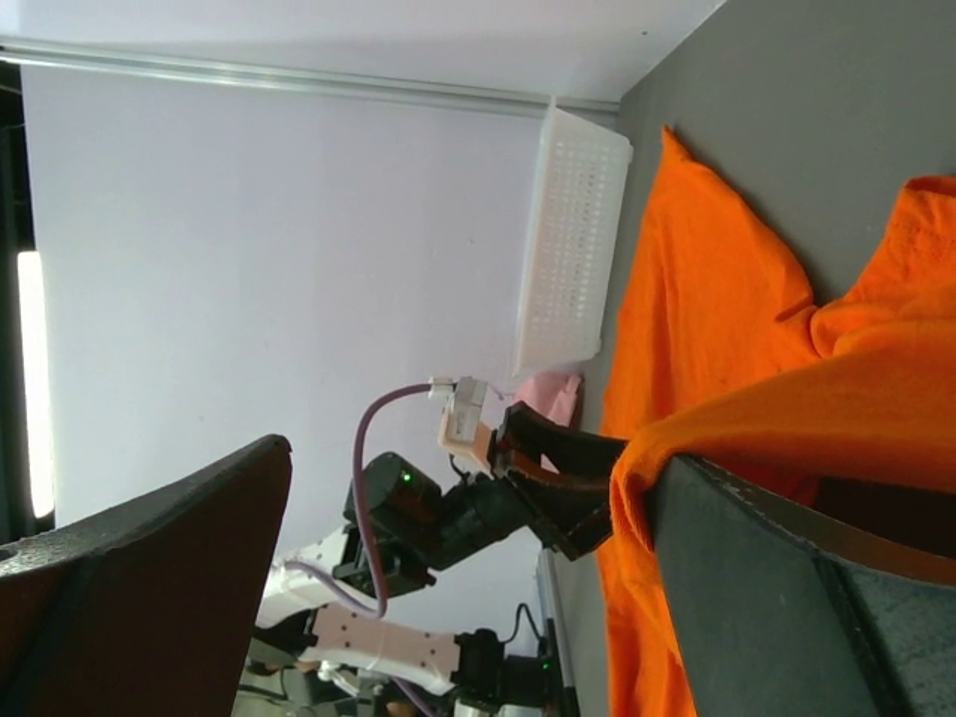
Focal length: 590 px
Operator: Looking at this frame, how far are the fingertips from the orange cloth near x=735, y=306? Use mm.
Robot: 266 mm
